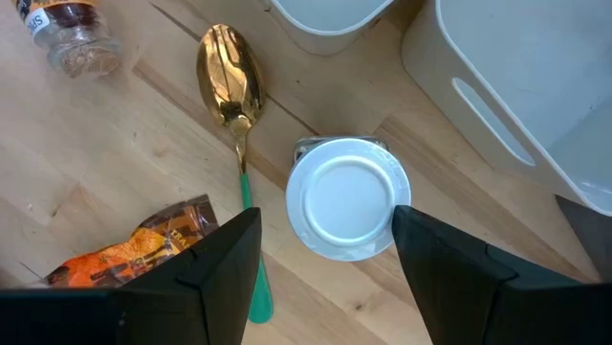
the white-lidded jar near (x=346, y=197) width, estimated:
4 cm.
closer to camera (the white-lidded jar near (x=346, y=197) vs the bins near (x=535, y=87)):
The white-lidded jar.
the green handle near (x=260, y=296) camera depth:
23 cm.
